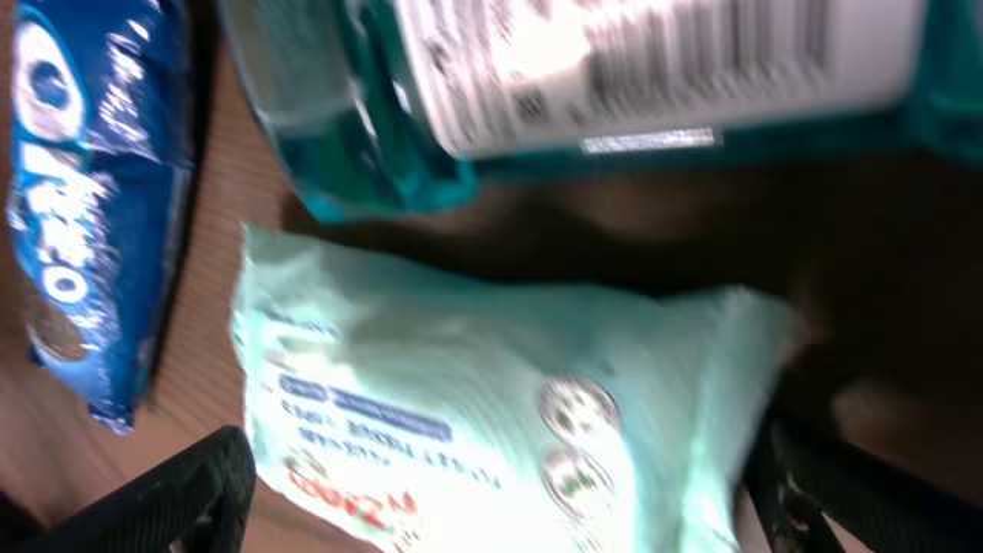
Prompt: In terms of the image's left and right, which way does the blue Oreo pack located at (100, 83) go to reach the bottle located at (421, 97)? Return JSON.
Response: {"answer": "right"}

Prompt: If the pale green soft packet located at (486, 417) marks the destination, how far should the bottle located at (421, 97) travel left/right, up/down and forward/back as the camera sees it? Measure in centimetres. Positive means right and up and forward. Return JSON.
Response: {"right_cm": 0.9, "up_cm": -5.2, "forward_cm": 2.4}

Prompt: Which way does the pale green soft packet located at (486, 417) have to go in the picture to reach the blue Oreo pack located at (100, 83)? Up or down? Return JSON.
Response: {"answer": "up"}

